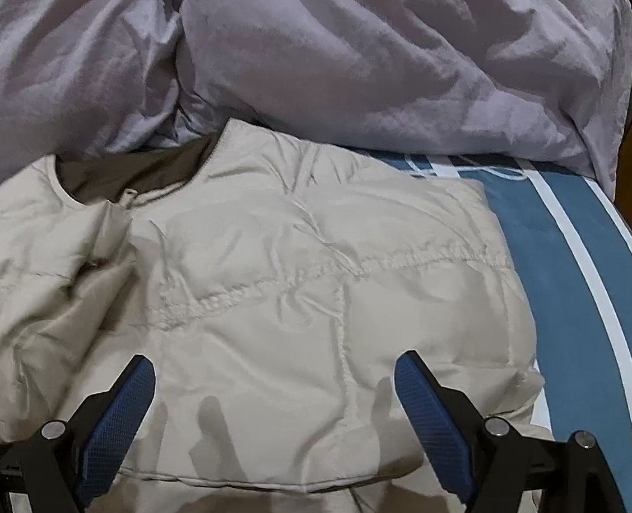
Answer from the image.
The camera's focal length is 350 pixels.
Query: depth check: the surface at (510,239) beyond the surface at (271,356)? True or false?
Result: True.
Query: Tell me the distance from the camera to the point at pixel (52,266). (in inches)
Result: 5.6 inches.
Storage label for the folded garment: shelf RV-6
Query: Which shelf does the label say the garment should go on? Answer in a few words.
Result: Shelf RV-6
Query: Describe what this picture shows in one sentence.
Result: A beige quilted jacket lies on a blue and white striped surface in front of crumpled greyish-lilac fabric, with two gripper fingers with blue pads at the bottom of the view.
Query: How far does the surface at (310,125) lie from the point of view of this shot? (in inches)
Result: 12.4 inches.
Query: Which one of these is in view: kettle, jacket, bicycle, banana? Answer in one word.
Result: Jacket
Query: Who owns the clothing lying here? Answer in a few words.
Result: Can't tell from the photo.
